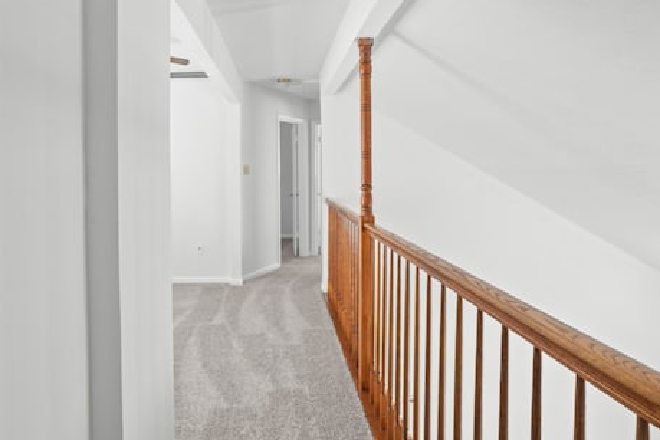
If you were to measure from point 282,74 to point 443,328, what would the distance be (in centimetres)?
487

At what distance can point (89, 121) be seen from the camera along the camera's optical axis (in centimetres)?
139

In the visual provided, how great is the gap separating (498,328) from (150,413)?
288 cm

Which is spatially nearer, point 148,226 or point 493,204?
point 148,226

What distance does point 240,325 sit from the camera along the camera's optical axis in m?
4.44

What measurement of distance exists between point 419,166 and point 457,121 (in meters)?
0.94

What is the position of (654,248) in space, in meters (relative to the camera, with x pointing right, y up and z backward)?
(1.82, -0.15, -3.14)

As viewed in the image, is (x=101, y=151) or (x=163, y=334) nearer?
(x=101, y=151)

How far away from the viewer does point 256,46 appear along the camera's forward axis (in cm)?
458

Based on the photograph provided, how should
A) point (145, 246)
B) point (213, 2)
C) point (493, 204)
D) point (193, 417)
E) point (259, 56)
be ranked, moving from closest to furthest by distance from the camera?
1. point (145, 246)
2. point (193, 417)
3. point (213, 2)
4. point (493, 204)
5. point (259, 56)

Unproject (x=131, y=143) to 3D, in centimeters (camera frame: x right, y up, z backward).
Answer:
(-62, 24, -157)

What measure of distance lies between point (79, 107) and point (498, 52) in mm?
2109

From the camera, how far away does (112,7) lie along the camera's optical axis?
1.38 meters

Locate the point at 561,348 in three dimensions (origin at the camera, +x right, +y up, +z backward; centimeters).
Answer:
(41, -23, -100)

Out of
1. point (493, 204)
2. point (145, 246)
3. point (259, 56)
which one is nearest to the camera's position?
point (145, 246)

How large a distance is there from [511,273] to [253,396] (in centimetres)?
213

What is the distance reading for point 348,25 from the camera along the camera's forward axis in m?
3.63

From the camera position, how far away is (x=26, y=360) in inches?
42.2

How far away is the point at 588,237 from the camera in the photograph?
11.4 feet

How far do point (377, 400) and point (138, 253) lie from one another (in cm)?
169

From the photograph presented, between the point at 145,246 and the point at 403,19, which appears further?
the point at 403,19

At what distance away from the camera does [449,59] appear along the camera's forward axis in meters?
3.11

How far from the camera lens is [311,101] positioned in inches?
325
